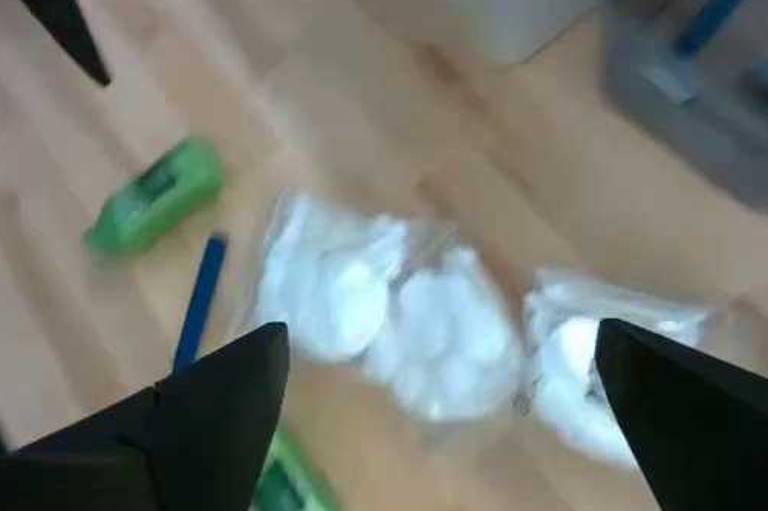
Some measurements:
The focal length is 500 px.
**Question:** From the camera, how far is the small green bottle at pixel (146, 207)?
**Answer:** Approximately 30.4cm.

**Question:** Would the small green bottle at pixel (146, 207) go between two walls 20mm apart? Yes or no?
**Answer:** No

